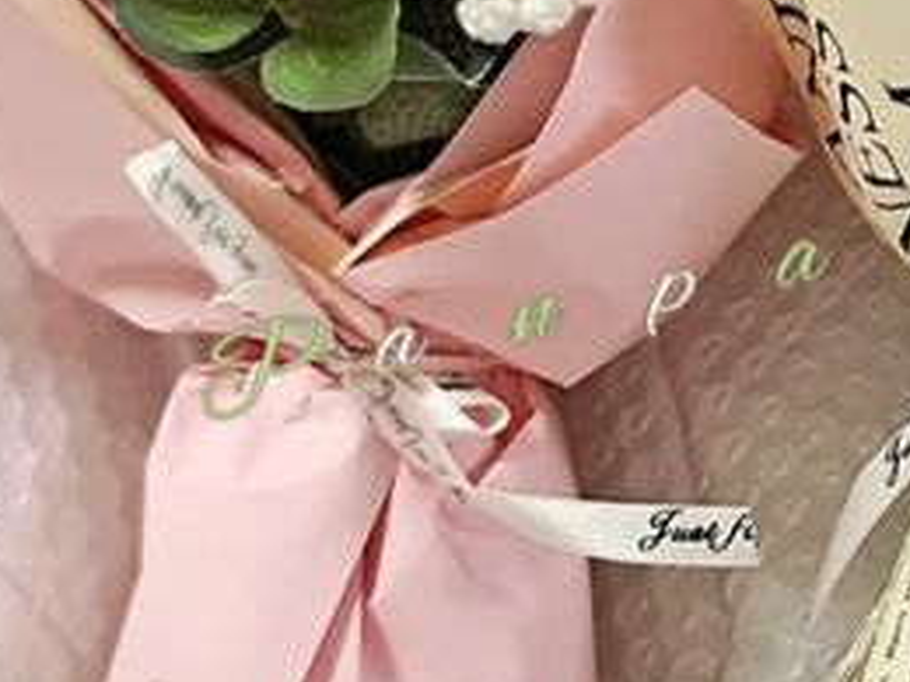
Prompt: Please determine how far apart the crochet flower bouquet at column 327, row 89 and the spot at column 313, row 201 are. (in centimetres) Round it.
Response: 5

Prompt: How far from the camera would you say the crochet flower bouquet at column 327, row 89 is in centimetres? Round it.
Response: 70

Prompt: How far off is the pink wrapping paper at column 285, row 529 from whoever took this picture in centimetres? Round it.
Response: 74

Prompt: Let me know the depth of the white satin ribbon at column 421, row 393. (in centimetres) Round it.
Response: 75

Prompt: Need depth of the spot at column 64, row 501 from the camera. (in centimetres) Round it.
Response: 77

